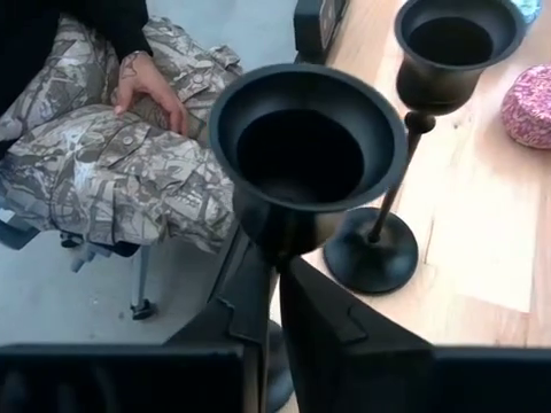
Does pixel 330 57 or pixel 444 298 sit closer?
pixel 444 298

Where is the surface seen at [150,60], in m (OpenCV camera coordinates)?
(-0.191, -0.224, 0.552)

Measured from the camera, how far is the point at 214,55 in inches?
22.75

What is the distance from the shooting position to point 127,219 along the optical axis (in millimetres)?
527

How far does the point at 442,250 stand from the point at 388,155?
9.15 inches

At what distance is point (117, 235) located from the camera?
0.545m

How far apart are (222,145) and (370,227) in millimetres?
224

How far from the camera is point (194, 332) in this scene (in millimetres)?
61

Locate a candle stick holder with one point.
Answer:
[307,155]

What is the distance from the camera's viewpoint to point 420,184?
12.24 inches

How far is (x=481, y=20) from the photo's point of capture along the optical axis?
0.365 ft

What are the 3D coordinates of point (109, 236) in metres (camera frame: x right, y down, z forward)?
(-0.251, 0.046, 0.543)

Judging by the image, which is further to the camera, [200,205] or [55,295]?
[55,295]

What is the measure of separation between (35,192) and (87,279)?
0.681 m

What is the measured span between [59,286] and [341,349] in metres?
1.286

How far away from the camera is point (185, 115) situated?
0.560 meters

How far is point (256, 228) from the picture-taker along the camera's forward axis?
0.082 meters

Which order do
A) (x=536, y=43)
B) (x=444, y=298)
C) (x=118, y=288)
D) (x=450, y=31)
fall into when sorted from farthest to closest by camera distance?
1. (x=118, y=288)
2. (x=536, y=43)
3. (x=444, y=298)
4. (x=450, y=31)
